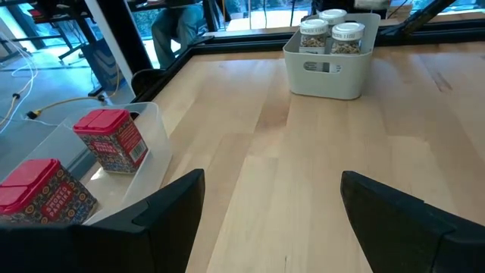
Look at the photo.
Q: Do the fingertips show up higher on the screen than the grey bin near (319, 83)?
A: No.
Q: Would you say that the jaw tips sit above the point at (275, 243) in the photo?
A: Yes.
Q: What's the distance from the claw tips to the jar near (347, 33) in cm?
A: 31.9 cm.
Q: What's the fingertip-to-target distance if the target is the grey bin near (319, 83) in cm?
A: 33.5 cm.
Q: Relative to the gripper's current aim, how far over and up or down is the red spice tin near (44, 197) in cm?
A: Left by 21.7 cm, down by 8.7 cm.
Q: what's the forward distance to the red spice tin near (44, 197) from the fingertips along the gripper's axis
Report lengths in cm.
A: 11.7 cm.
